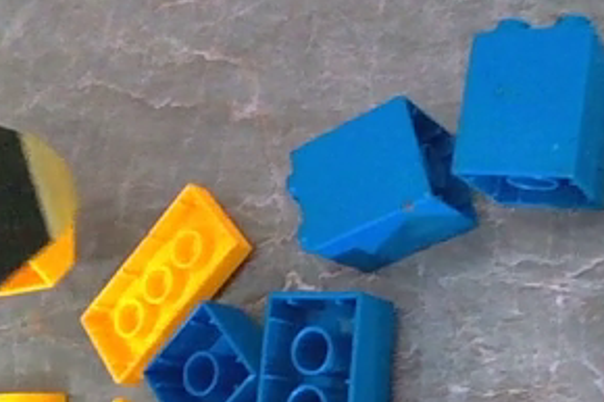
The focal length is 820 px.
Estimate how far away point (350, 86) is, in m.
0.27
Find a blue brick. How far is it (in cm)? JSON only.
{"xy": [538, 121], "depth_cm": 19.6}
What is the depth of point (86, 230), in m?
0.32
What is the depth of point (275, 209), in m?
0.27
